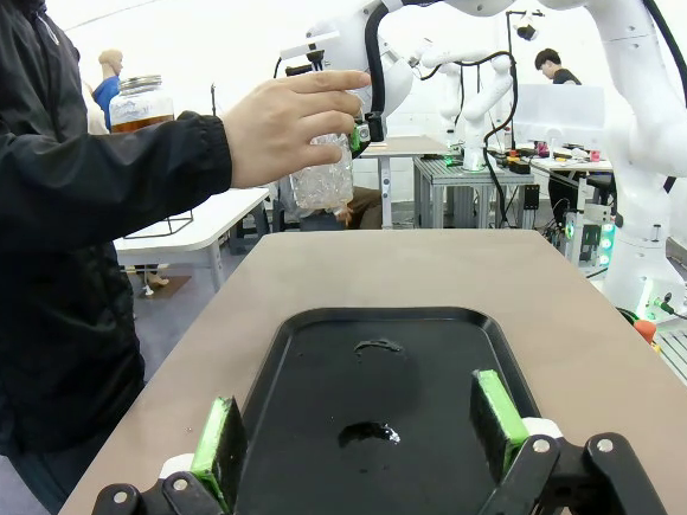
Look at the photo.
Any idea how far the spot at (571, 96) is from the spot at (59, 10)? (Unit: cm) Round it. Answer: Somewhere around 516 centimeters.
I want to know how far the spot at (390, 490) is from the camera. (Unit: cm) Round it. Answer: 29 centimeters from the camera.
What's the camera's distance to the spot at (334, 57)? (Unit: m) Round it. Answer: I'd say 0.49 meters.
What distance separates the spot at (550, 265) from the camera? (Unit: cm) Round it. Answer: About 68 centimeters.
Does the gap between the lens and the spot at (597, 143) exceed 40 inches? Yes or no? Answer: yes
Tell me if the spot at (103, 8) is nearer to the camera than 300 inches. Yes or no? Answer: yes
